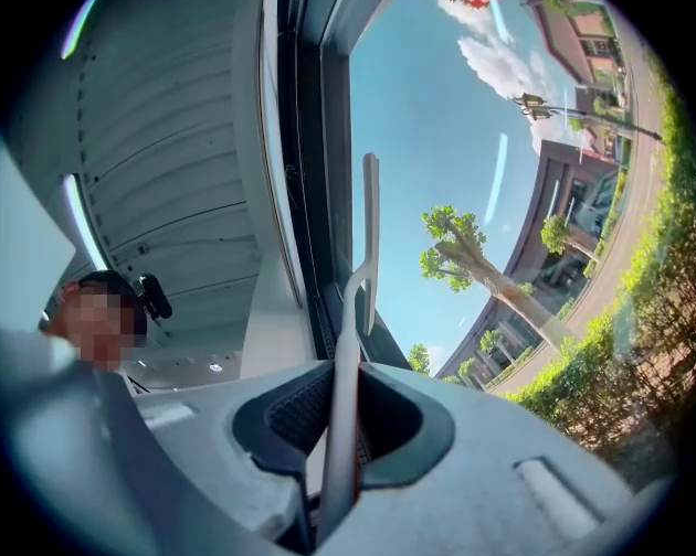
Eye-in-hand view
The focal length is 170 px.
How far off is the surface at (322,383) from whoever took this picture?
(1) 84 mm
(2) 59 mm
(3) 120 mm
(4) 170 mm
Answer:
(1) 84 mm
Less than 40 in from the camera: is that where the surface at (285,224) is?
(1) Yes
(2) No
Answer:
(1) Yes
